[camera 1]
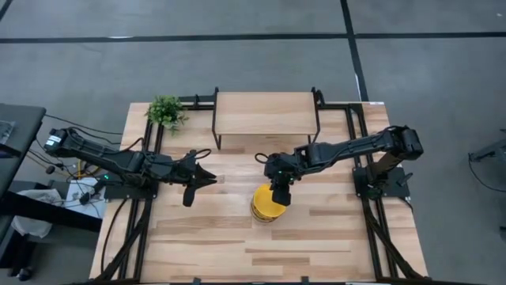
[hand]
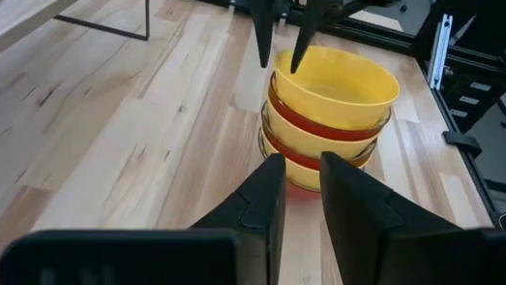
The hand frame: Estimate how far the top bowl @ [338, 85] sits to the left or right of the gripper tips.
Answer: Right 2.1 inches.
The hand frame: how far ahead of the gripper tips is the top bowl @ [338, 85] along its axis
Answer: 9.0 inches.
